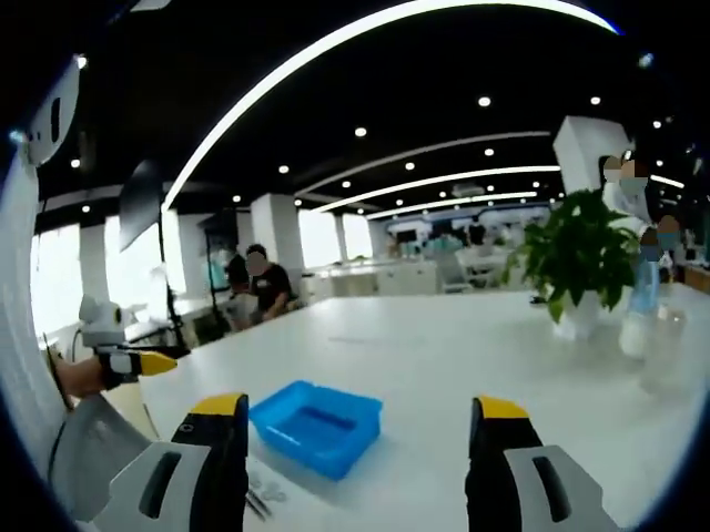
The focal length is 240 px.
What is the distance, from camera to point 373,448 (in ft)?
0.848

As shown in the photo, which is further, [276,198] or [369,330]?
[276,198]

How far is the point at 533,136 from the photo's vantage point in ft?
8.141

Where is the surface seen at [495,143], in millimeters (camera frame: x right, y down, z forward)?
(2378, -2436, 2982)

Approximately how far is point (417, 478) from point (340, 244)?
517.7 centimetres

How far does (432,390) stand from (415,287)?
2.552 metres

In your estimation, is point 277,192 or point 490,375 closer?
point 490,375

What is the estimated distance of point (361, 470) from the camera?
0.721 ft

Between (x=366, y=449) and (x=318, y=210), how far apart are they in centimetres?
519.9

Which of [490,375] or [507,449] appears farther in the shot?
[490,375]

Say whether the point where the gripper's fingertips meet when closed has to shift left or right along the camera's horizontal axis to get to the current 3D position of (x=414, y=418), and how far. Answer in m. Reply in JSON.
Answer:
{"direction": "right", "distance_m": 0.083}

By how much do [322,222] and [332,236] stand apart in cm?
40.6

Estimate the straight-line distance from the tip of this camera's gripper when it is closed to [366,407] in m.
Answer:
0.205

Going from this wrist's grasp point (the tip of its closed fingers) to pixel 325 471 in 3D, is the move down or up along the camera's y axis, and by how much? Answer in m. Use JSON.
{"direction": "down", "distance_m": 0.156}

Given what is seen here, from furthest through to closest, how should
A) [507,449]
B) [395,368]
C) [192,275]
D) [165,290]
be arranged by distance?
[192,275] → [165,290] → [395,368] → [507,449]

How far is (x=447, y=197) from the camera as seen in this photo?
4.843m

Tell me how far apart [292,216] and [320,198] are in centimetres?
95.0

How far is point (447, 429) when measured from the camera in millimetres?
266

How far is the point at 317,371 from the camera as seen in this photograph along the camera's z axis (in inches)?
20.24

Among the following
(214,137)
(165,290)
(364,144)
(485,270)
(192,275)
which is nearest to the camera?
(165,290)

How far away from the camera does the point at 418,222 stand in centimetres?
504.2

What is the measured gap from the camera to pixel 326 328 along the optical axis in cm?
85.4

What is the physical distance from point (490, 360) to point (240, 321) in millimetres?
2400

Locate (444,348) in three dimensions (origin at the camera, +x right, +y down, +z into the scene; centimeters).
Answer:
(21.3, 15.8, 53.4)

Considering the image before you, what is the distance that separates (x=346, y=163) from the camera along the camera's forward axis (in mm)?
3644

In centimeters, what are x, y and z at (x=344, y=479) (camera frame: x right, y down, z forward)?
(-1.5, 23.1, 20.7)

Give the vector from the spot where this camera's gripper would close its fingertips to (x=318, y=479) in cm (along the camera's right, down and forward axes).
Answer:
(-5.0, 17.3, 8.2)
